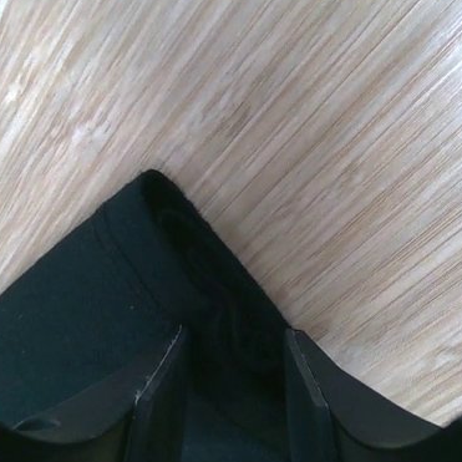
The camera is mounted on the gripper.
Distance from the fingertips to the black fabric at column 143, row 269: 3.5 centimetres.
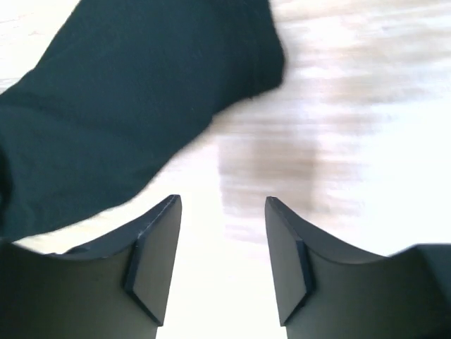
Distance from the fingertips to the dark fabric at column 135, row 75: 12.5 centimetres.
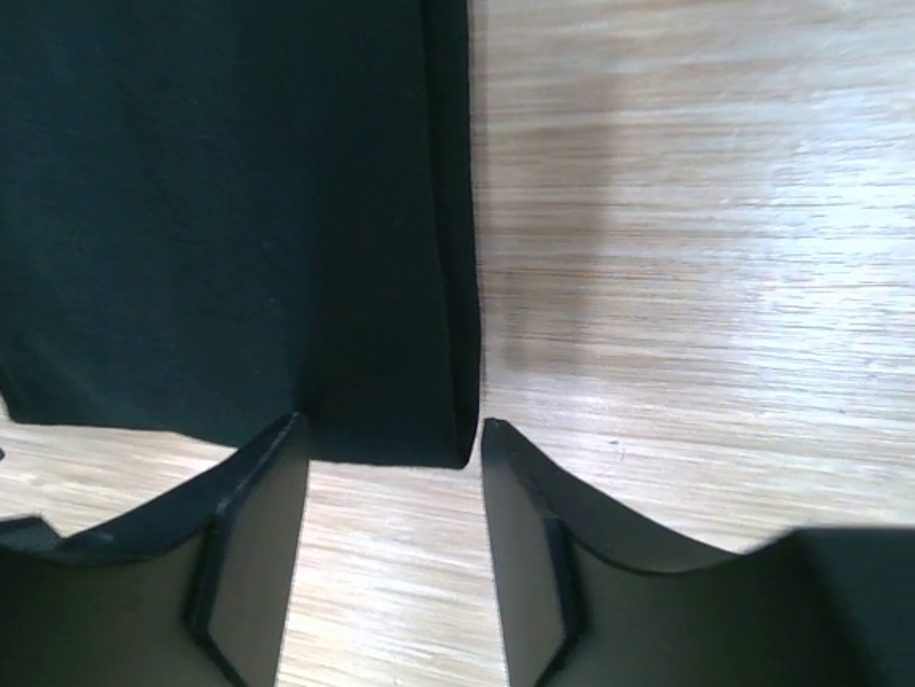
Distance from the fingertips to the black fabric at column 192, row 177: 8.4 centimetres.
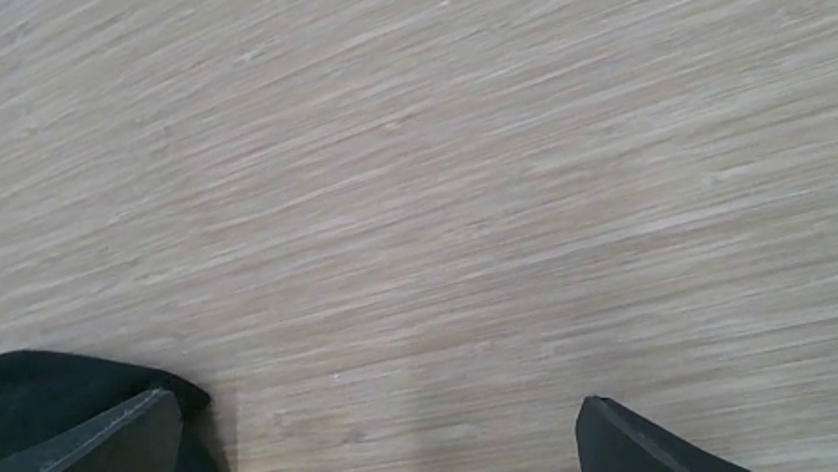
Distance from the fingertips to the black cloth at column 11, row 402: 26.5 centimetres.
